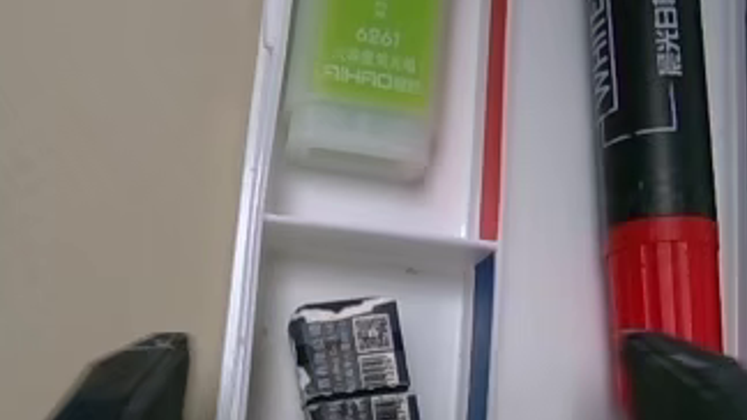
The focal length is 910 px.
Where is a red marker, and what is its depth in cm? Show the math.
Pixel: (651, 95)
Endpoints: (591, 60), (701, 51)
Span in pixels = √((701 − 591)² + (60 − 51)²) = 110 px
Physical span ≈ 1.7 cm
Distance from the camera = focal length × physical span / span in pixels = 910 × 1.7 / 110 = 14.1 cm
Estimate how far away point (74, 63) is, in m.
0.147
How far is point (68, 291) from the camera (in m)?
0.139
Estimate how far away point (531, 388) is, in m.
0.144
